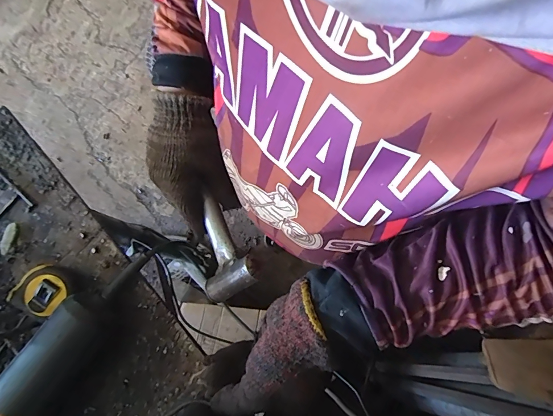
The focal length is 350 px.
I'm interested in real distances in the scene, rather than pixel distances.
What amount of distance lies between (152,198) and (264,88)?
1208 mm

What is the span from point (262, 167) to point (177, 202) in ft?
0.47

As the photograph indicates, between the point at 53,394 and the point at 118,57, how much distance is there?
152.4cm

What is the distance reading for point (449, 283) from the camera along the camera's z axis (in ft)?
0.81

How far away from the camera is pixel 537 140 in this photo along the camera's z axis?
0.481 feet

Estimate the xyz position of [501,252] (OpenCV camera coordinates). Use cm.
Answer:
(15.9, 3.1, 24.3)

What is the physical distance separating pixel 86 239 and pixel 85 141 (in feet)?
4.00

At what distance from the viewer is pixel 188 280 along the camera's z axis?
119.6cm

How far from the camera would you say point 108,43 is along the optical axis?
5.116ft

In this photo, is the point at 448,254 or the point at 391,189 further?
the point at 448,254

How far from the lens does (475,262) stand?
246mm

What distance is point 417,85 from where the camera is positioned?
16.4 cm

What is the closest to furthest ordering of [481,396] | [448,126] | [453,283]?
1. [448,126]
2. [453,283]
3. [481,396]

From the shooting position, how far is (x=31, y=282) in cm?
36.4

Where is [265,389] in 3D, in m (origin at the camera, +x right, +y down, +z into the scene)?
(-0.008, 0.139, 0.266)

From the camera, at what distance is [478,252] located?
24.8cm

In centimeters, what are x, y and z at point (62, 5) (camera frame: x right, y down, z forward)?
(-94.5, -89.2, 161.8)

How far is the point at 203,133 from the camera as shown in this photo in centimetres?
38.9

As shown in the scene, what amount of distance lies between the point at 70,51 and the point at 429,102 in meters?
1.79

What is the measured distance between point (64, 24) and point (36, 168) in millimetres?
1545

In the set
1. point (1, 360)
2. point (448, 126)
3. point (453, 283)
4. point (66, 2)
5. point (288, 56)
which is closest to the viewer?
point (448, 126)

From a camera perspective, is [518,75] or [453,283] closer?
[518,75]

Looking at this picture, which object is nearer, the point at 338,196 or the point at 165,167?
the point at 338,196
